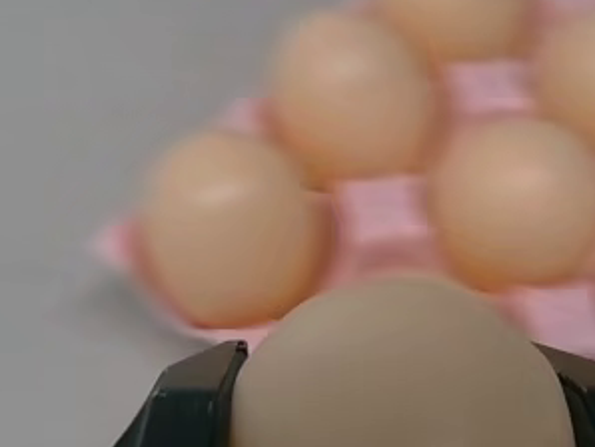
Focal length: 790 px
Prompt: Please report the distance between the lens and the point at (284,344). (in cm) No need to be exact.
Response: About 8 centimetres.

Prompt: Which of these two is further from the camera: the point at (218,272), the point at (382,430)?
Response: The point at (218,272).

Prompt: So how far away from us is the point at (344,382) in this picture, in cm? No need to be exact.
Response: About 7 centimetres.

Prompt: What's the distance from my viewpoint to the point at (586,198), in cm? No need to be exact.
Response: About 16 centimetres.

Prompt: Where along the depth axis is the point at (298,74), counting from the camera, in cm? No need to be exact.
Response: About 18 centimetres.

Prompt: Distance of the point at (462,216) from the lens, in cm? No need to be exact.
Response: About 16 centimetres.

